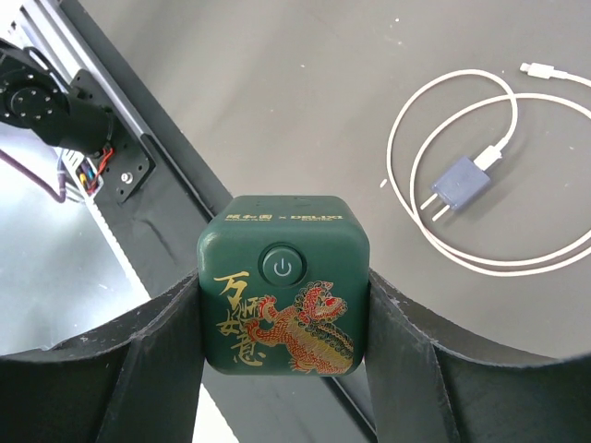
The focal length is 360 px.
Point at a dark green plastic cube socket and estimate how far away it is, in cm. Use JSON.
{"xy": [277, 322], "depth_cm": 12.0}
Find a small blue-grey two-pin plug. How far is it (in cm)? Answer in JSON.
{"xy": [459, 182], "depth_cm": 26.1}
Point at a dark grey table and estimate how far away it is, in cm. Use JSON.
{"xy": [277, 74], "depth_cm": 36.2}
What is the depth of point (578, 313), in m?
0.249
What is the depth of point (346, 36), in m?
0.332
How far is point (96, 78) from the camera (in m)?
0.475
